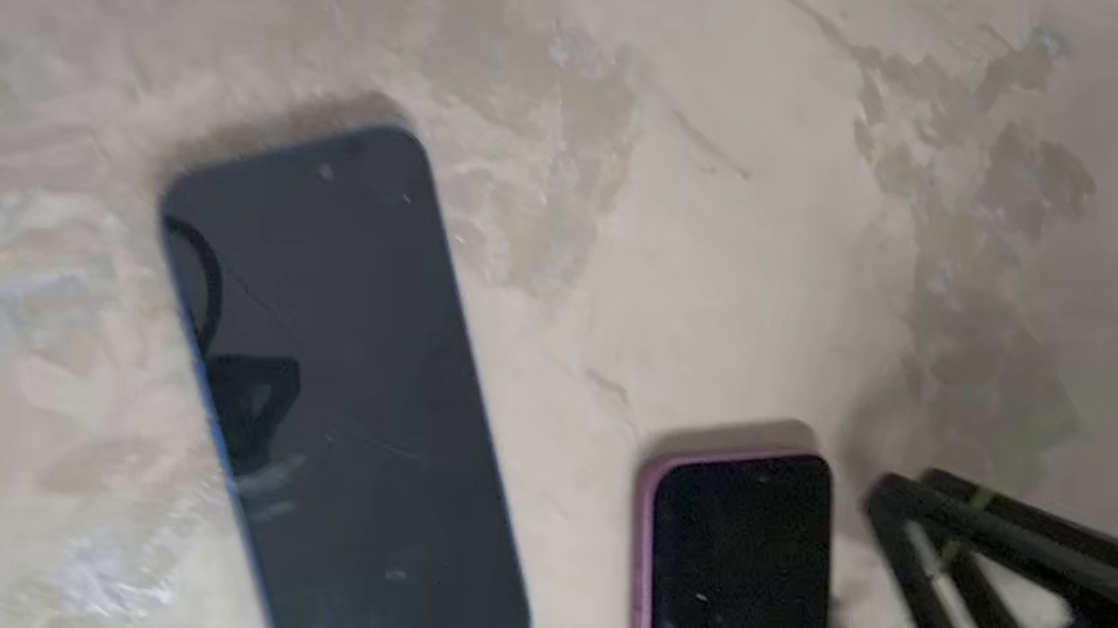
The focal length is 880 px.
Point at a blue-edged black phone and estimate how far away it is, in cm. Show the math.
Location: (306, 241)
Endpoints: (225, 468), (482, 404)
Size in pixels = √((482 - 225)² + (468 - 404)²) = 265 px
Real size ≈ 6.9 cm
Distance = focal length · real size / size in pixels = 880 · 6.9 / 265 = 22.9 cm
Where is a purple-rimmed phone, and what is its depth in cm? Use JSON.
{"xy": [727, 510], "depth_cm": 27.5}
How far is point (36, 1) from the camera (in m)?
0.20
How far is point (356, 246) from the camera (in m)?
0.23
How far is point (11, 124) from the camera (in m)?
0.20
